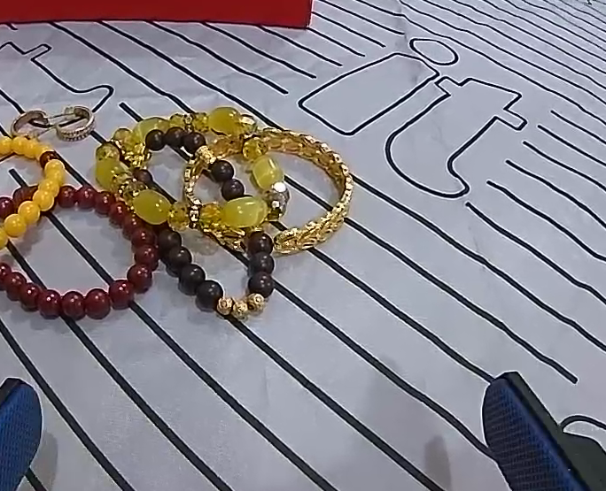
### how far away is the spot at pixel (271, 6) from the camera in this shot
(in m) Answer in JSON.
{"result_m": 0.264}

### Tell me which of the spot at pixel (514, 425) and the spot at pixel (405, 275) is more distant from the lens. Answer in JSON.
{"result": "spot at pixel (405, 275)"}

### For this photo, is the spot at pixel (299, 140) or the spot at pixel (68, 3) closer to the camera? Answer in JSON.
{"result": "spot at pixel (299, 140)"}

### Could you tell me how far apart the spot at pixel (103, 425) and the spot at pixel (514, 425) really are (m)? Answer in JSON.
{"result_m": 0.102}

